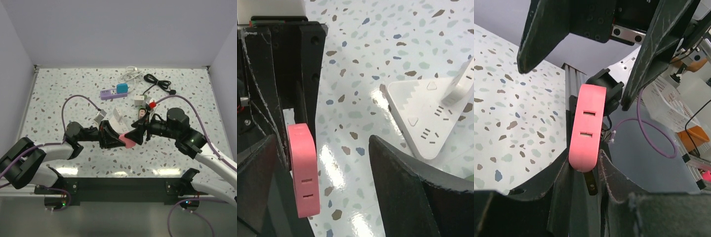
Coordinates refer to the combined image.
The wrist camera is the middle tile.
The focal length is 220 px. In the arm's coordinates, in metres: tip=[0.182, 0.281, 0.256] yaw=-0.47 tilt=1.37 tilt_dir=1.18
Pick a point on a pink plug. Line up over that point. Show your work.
Pink plug: pixel (304, 171)
Spot straight below the gripper: (376, 188)
Error right in the image ≈ -0.012 m
Error up in the image ≈ -0.021 m (as if seen from straight overhead; perspective puts the point's pixel above the landing spot)
Image right, in the arm's axes = (cos(yaw), sin(yaw)) = (cos(-0.47), sin(-0.47)) = (0.892, -0.453)
Image up, in the arm's axes = (-sin(yaw), cos(yaw)) = (0.453, 0.892)
Move = error right × image right + error up × image up = -0.012 × (0.892, -0.453) + (-0.021) × (0.453, 0.892) = (-0.020, -0.013) m
Goal = tip + move = (0.182, 0.281) + (-0.020, -0.013) = (0.162, 0.268) m
Length of the move = √((-0.020)² + (-0.013)²) = 0.024 m
Lined up before moving (within 0.02 m)? 0.024 ≥ 0.02, so no
